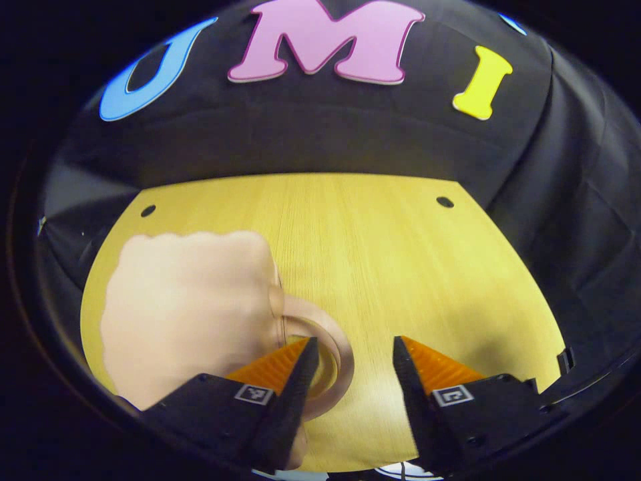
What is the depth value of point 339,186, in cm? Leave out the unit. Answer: 54.5
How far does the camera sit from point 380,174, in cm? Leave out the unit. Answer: 56.5
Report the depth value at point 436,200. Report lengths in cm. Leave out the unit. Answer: 52.4
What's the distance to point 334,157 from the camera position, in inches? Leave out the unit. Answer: 20.0
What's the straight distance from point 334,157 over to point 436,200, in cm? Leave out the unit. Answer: 31.0
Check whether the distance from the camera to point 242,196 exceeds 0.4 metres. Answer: Yes
